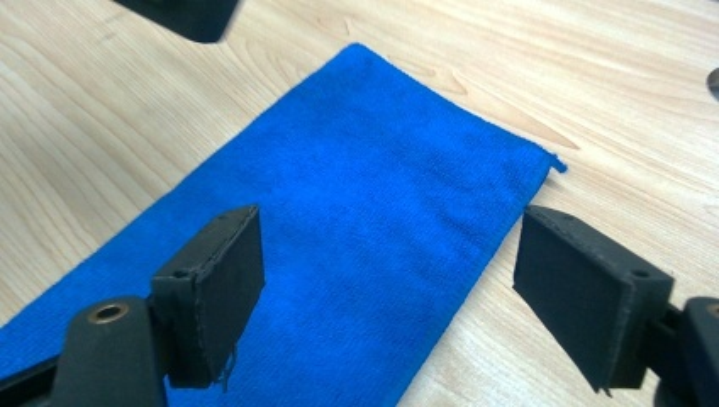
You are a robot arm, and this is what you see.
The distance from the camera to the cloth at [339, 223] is 18.4 centimeters.
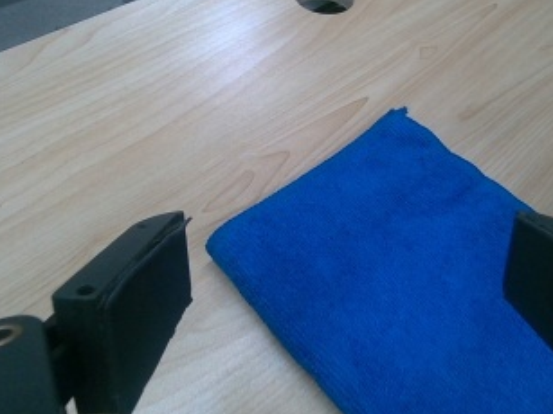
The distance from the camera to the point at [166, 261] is 8.6 centimeters.
